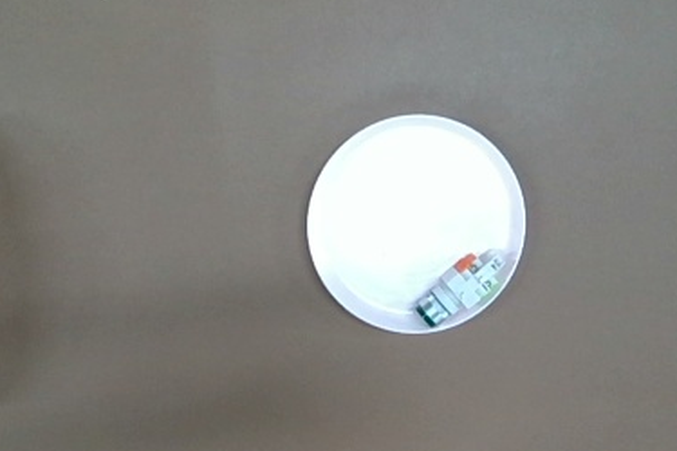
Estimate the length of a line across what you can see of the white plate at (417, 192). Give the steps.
Real size: about 18.4 cm
Edge pixels: (307, 224), (524, 224)
Apparent size = 524 - 307 = 217 px
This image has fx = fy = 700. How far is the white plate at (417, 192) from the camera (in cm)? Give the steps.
Distance = focal length * real size / apparent size = 700 * 18.4 / 217 = 59.4 cm
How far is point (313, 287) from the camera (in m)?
0.618
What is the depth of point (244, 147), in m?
0.594
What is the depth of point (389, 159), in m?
0.590
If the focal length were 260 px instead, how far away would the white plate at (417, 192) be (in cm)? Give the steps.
Distance = focal length * real size / apparent size = 260 * 18.4 / 217 = 22.0 cm
